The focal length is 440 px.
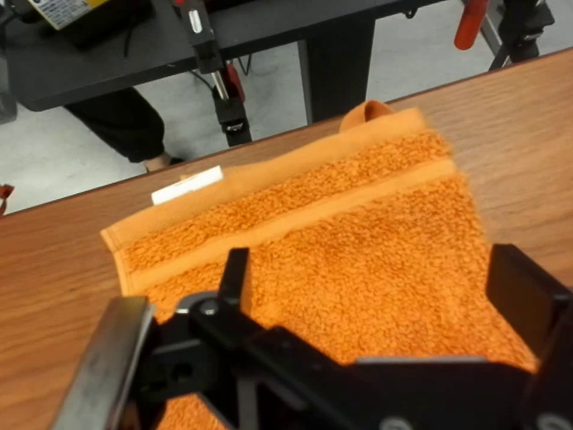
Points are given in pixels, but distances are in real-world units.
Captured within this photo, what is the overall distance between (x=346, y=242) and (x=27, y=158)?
122.3cm

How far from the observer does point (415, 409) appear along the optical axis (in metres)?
0.074

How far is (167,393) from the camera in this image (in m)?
0.112

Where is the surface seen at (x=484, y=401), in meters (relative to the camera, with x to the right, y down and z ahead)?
(0.038, 0.036, 0.084)

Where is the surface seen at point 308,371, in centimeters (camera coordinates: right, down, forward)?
(0.4, 3.0, 8.4)

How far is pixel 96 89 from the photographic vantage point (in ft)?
1.153

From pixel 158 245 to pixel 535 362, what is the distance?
0.199 metres

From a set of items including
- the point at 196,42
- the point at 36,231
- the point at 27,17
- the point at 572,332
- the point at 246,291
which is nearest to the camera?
the point at 572,332

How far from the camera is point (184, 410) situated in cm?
21.8

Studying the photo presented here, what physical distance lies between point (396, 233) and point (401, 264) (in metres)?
0.017

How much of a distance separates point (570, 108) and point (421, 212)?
10.5 cm

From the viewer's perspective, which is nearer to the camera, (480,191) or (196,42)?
(480,191)

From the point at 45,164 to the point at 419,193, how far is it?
1192mm

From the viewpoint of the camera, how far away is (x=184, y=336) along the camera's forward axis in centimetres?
11.1

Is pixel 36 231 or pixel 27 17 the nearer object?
pixel 36 231

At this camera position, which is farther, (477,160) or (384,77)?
(384,77)

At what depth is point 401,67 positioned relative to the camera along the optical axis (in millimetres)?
1100

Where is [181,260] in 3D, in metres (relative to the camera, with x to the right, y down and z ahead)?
(-0.057, 0.025, 0.240)

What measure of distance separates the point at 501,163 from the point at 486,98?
0.041m

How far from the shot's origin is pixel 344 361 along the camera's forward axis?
0.214 meters

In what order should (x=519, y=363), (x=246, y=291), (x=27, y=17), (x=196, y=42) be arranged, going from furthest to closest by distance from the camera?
(x=27, y=17) → (x=196, y=42) → (x=519, y=363) → (x=246, y=291)

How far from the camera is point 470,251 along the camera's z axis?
0.737ft

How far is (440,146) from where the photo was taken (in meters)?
0.240
